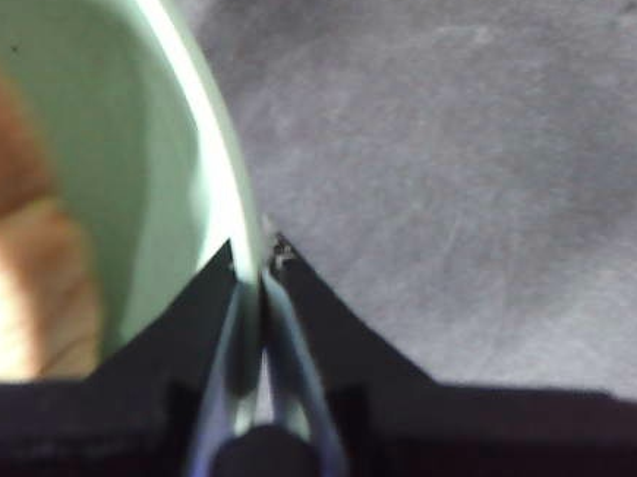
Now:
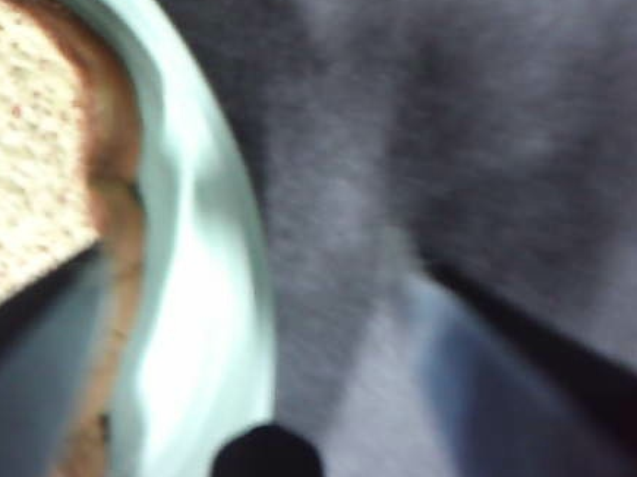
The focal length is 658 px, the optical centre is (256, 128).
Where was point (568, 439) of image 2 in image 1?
on the gripper
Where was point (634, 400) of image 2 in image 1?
on the gripper
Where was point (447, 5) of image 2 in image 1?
out of view
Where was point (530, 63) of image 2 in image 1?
out of view
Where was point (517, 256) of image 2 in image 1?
out of view
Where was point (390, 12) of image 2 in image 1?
out of view
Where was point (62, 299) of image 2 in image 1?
on the gripper
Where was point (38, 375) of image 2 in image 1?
on the gripper
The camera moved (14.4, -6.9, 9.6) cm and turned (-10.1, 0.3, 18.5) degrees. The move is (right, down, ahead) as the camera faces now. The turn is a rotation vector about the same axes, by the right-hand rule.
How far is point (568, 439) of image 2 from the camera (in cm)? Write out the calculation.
Match in image 1: it moves with the camera, so can't triangulate
Depth ≈ 7.7 cm
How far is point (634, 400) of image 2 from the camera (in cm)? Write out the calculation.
Match in image 1: it moves with the camera, so can't triangulate
Depth ≈ 6.8 cm
